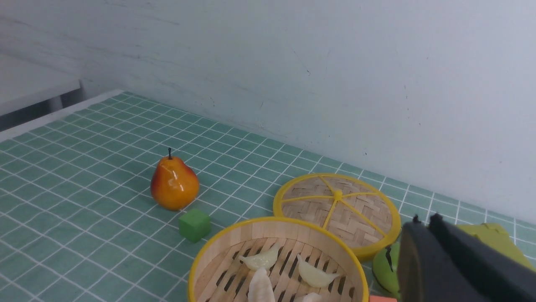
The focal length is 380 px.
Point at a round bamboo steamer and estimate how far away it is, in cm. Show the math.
Pixel: (328, 199)
Endpoints: (288, 182), (395, 239)
Size in the image = sqrt((395 - 288)^2 + (239 - 182)^2) = 121 px
Physical size: about 22.3 cm
Depth = focal length * physical size / size in the image = 380 * 22.3 / 121 = 70.0 cm
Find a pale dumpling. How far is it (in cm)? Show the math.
Pixel: (259, 282)
Endpoints: (249, 284), (271, 284)
Size in the image = 271 - 249 = 22 px
Physical size: about 2.9 cm
Depth = focal length * physical size / size in the image = 380 * 2.9 / 22 = 50.1 cm
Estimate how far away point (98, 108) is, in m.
1.059
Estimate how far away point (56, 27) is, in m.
1.197
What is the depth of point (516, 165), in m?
0.665
